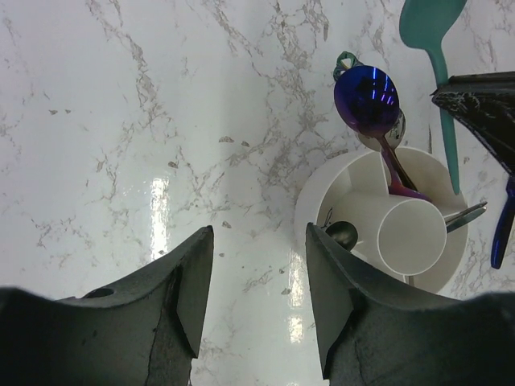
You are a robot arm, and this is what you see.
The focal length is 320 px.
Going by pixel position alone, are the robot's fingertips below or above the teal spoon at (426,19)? below
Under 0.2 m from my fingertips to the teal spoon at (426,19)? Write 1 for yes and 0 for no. 1
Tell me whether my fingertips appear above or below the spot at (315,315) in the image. above
